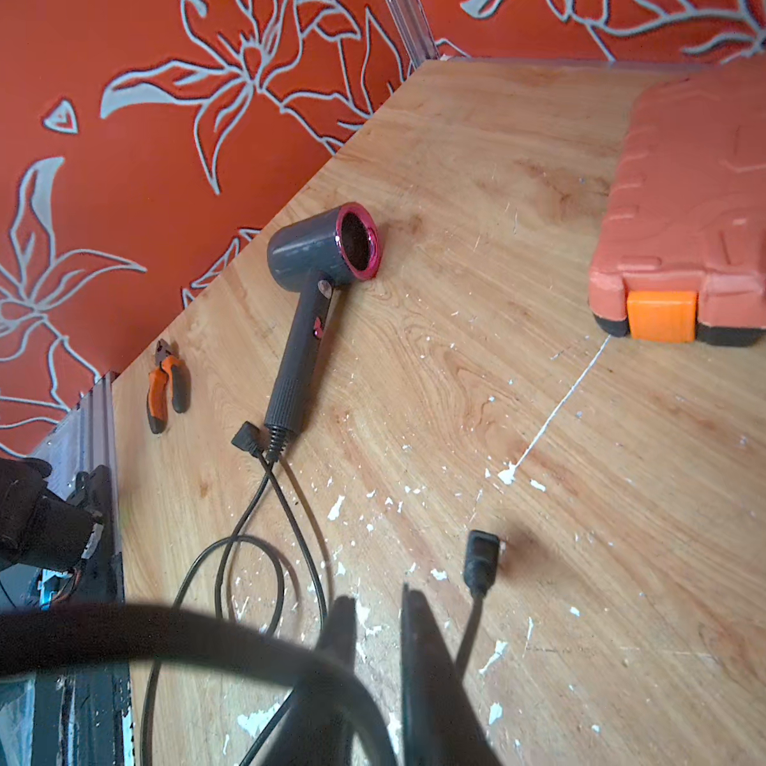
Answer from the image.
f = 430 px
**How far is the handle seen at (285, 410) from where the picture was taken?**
Approximately 398 millimeters

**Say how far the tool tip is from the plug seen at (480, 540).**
Approximately 185 millimeters

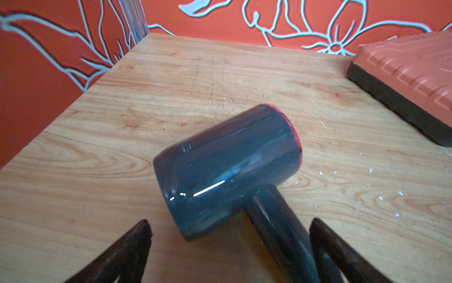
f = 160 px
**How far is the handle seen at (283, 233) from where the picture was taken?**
Approximately 105 millimeters

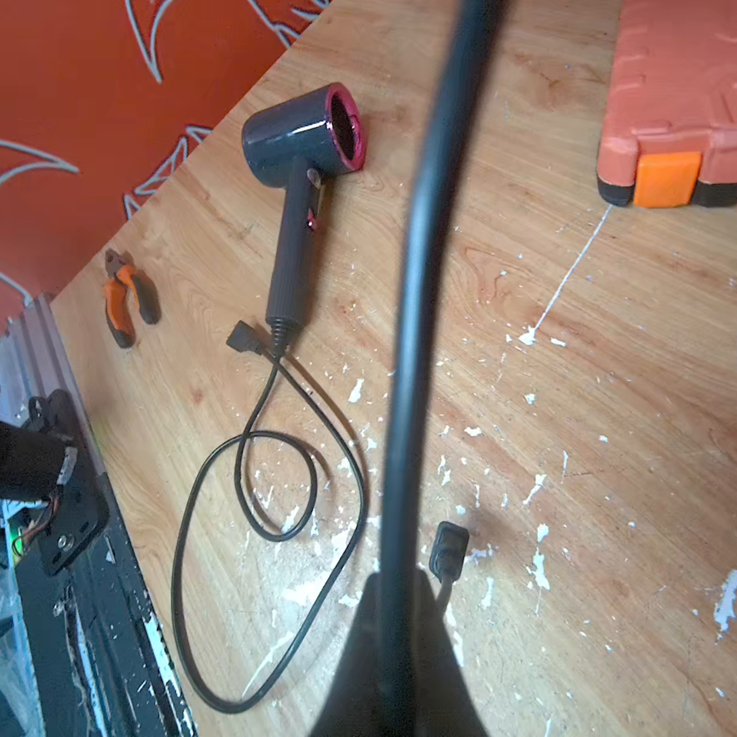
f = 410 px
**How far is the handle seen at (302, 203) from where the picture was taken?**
Approximately 399 millimeters

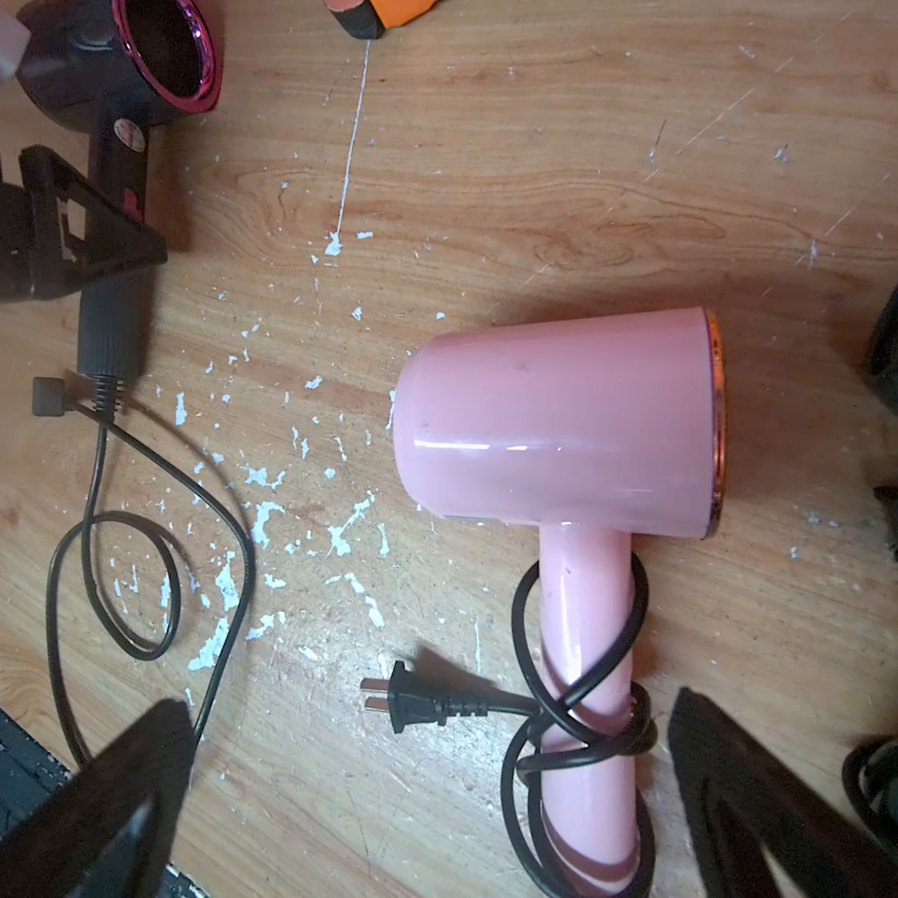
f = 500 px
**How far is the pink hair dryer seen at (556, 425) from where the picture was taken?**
Approximately 166 millimeters

